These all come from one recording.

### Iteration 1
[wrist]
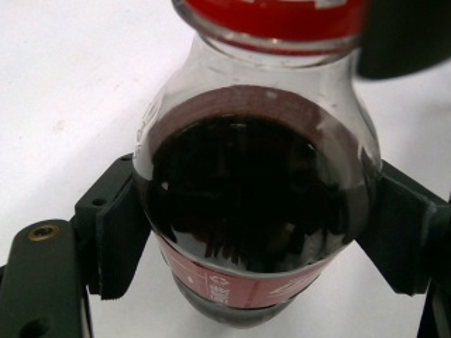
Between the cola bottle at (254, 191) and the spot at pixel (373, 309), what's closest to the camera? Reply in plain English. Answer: The cola bottle at (254, 191) sits closer.

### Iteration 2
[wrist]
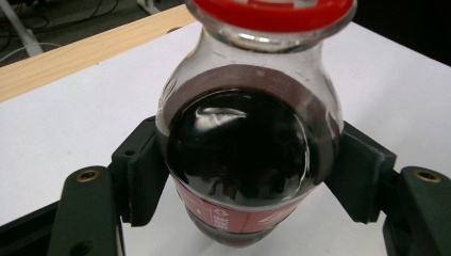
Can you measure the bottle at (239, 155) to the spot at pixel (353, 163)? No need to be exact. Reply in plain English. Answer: Best guess: 5 cm.
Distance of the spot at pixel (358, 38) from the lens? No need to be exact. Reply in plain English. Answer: 38 cm from the camera.
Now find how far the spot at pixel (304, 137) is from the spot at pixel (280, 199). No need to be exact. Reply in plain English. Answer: Just about 2 cm.

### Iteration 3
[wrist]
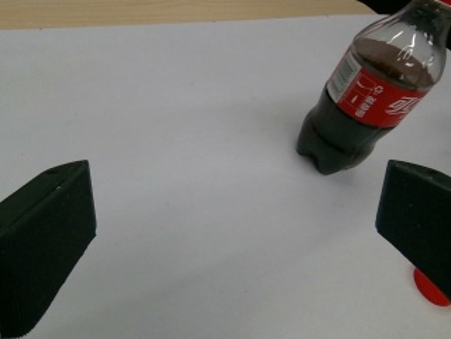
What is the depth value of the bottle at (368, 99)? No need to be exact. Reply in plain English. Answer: Around 21 cm.
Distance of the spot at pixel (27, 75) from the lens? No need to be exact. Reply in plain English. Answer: About 26 cm.
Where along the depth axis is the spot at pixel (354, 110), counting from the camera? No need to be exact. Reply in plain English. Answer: Roughly 22 cm from the viewpoint.
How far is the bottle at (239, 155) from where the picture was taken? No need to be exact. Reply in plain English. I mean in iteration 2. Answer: It's roughly 7 cm from the lens.
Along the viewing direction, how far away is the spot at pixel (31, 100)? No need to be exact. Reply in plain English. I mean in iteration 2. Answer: The spot at pixel (31, 100) sits about 26 cm away.
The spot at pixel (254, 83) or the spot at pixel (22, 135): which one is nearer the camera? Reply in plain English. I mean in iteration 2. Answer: The spot at pixel (254, 83) is closest.
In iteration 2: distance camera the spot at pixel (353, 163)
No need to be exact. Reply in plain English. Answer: I'd say 8 cm.
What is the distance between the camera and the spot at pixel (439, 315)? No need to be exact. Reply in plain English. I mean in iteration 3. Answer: 22 cm from the camera.
